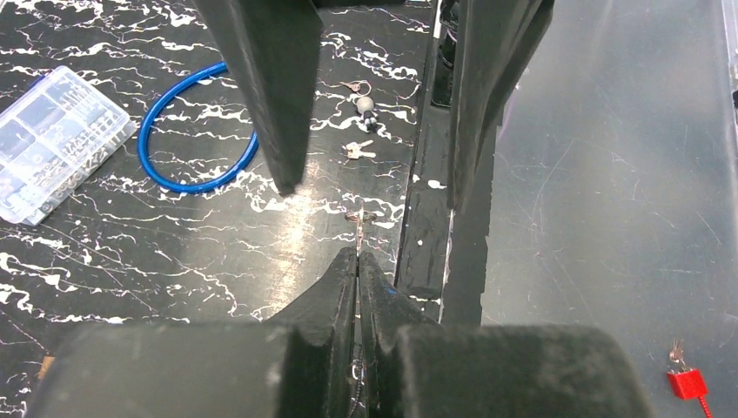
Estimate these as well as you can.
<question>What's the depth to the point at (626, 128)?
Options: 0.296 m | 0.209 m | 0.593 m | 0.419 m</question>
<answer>0.593 m</answer>
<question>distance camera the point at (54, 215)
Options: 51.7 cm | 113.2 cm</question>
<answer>51.7 cm</answer>
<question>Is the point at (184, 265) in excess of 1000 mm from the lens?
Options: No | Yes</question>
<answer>No</answer>
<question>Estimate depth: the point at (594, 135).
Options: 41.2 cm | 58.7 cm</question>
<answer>58.7 cm</answer>
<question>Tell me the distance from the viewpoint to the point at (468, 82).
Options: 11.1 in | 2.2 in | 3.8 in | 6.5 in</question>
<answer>3.8 in</answer>
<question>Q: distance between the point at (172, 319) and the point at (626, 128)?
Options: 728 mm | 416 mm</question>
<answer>728 mm</answer>
